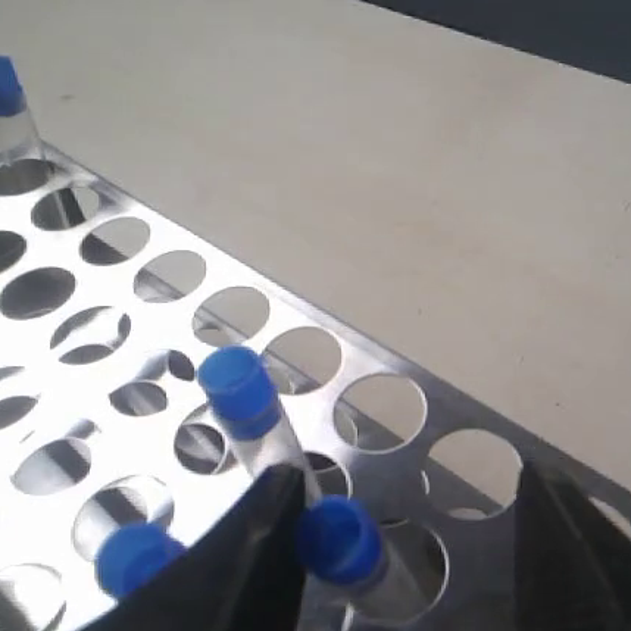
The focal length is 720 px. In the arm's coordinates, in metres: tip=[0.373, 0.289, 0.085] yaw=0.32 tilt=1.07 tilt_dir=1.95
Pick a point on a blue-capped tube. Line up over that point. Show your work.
Blue-capped tube: at (239, 389)
Going straight down, the gripper lands at: (422, 576)
Gap right in the picture ≈ -0.030 m
Gap up in the picture ≈ 0.021 m
Picture right, in the arm's axes = (cos(yaw), sin(yaw)) = (cos(0.32), sin(0.32)) = (0.949, 0.315)
Picture up, in the arm's axes = (-sin(yaw), cos(yaw)) = (-0.315, 0.949)
Move = gap right * picture right + gap up * picture up = -0.030 * (0.949, 0.315) + 0.021 * (-0.315, 0.949) = (-0.035, 0.010) m
Target = tip + move = (0.373, 0.289) + (-0.035, 0.010) = (0.338, 0.299) m
Length of the move = sqrt((-0.035)^2 + 0.010^2) = 0.036 m
Lined up already (within 0.02 m)? 0.036 >= 0.02, so no
